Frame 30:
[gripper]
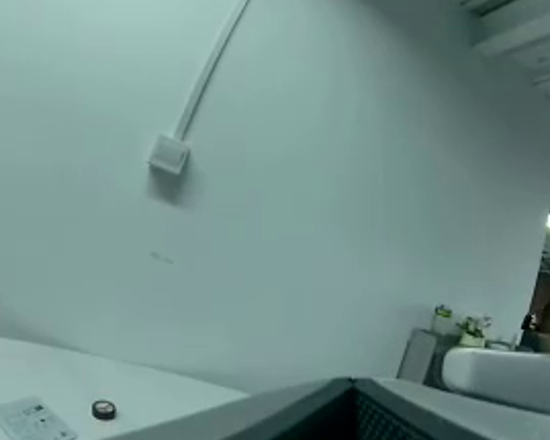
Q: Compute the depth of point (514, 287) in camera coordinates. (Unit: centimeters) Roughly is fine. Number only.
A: 129
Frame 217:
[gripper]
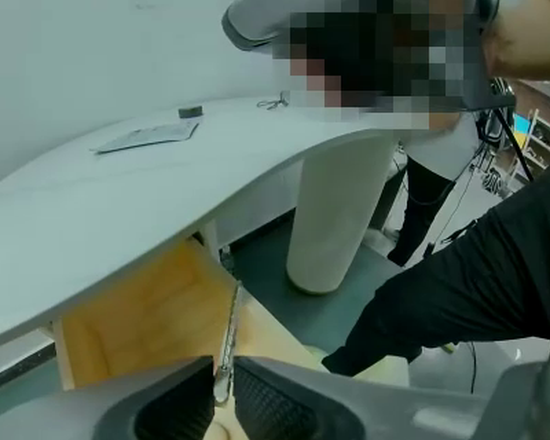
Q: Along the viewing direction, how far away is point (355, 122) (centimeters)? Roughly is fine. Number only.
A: 37
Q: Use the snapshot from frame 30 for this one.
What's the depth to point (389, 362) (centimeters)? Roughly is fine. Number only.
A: 107
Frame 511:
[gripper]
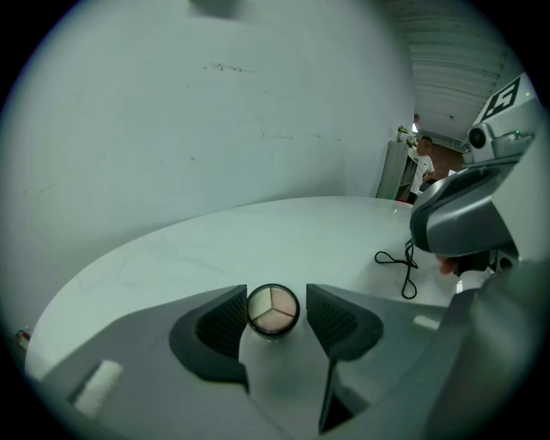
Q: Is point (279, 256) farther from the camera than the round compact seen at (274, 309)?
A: Yes.
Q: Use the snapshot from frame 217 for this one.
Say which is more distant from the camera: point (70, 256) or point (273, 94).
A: point (273, 94)
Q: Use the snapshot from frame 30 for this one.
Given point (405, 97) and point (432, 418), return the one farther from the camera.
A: point (405, 97)
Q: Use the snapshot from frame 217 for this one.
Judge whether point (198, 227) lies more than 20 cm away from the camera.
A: No.
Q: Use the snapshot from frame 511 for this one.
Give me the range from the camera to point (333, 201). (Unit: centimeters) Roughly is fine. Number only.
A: 36
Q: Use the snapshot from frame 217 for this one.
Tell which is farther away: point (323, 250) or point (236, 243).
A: point (236, 243)
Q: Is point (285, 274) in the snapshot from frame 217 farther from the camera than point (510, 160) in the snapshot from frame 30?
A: No.
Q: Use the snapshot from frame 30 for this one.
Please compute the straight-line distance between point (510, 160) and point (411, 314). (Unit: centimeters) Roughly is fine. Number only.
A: 94
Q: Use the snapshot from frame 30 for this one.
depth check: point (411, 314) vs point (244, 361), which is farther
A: point (411, 314)
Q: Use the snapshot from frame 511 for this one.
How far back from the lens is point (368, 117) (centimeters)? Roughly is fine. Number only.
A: 41
